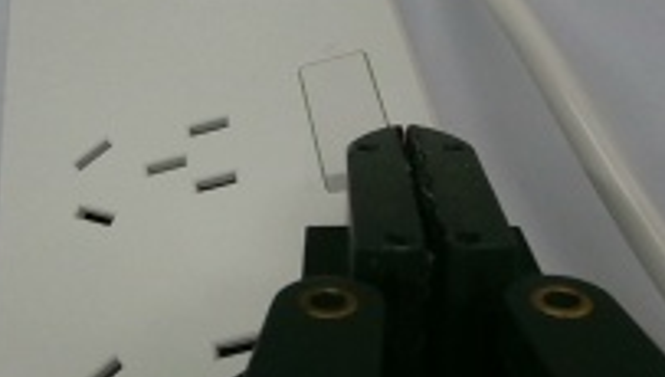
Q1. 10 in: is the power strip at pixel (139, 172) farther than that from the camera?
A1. no

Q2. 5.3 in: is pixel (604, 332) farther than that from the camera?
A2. no

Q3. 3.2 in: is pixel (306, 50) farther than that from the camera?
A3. yes

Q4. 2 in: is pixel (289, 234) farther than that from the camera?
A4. yes

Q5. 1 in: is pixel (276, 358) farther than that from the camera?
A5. yes

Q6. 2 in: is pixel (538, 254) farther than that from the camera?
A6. yes

